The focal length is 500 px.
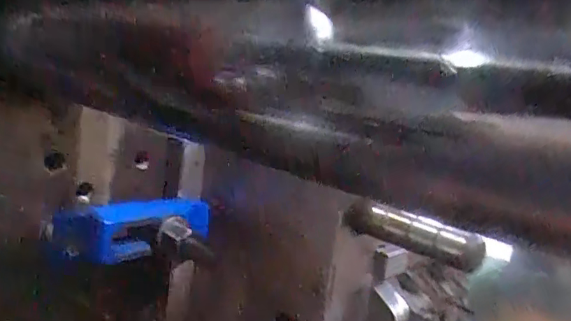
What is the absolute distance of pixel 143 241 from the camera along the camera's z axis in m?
0.40

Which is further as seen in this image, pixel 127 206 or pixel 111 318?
pixel 111 318

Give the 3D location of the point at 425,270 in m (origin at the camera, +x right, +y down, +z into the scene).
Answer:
(0.129, 0.101, 0.458)

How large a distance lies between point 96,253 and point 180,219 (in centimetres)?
8.1

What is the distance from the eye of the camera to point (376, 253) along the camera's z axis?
400mm

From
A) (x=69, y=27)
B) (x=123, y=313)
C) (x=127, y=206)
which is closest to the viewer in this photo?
(x=69, y=27)

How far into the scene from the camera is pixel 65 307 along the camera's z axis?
430mm

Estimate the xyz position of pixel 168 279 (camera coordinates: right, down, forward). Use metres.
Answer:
(-0.100, 0.101, 0.423)

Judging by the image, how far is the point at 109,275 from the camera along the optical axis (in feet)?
1.38

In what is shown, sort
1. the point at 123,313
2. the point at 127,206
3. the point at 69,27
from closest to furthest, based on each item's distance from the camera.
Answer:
the point at 69,27
the point at 127,206
the point at 123,313

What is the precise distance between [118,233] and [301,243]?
0.480 feet

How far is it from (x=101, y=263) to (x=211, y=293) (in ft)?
0.31

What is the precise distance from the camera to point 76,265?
1.365 ft

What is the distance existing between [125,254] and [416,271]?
0.835 ft

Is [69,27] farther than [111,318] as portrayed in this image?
No

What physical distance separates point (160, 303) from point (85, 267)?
0.233ft

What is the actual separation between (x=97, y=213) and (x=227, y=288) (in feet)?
0.41

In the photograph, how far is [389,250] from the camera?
402mm

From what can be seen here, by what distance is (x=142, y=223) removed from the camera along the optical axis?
1.286ft

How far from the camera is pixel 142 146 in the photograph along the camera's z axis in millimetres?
404

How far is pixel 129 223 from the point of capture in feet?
1.28

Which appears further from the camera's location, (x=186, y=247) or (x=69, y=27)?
(x=186, y=247)

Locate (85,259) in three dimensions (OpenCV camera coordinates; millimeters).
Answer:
(-166, 83, 415)
